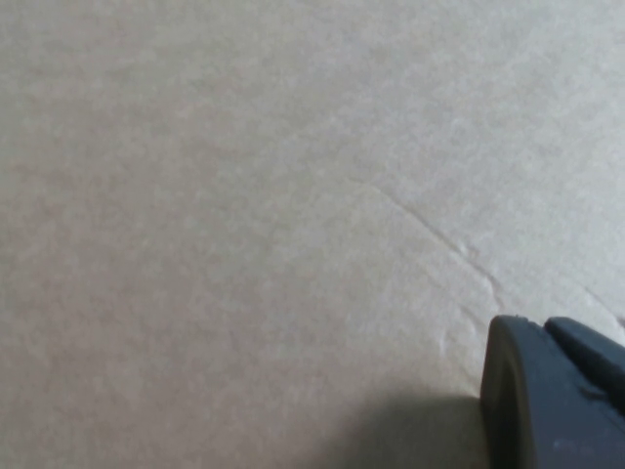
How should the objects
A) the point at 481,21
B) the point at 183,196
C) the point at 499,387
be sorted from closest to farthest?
the point at 499,387, the point at 183,196, the point at 481,21

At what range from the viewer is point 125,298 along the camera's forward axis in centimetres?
12.8

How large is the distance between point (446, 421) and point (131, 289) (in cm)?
7.2

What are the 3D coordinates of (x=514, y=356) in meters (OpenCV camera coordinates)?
(0.035, 0.019, 0.102)

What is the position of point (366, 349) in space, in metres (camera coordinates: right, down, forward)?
(0.013, 0.023, 0.129)

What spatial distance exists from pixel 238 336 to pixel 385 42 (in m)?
0.109

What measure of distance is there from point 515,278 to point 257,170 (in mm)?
69

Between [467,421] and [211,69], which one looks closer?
[467,421]

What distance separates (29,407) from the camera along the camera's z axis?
11.5 centimetres

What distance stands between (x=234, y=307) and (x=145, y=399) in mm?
27

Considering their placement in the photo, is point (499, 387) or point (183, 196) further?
point (183, 196)

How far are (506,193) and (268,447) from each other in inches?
3.55

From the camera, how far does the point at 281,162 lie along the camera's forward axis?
15.5 centimetres

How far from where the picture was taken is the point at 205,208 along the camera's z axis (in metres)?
0.144

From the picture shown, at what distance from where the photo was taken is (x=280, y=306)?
0.433 feet

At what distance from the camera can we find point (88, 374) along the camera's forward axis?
0.389 feet

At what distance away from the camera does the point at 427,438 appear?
120 mm

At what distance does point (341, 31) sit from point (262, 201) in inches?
2.83

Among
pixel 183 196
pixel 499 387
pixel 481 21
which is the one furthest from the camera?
pixel 481 21

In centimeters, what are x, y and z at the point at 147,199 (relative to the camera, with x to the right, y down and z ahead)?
(-3.8, -1.0, 14.3)

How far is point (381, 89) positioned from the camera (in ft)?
0.571

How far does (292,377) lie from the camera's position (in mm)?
123
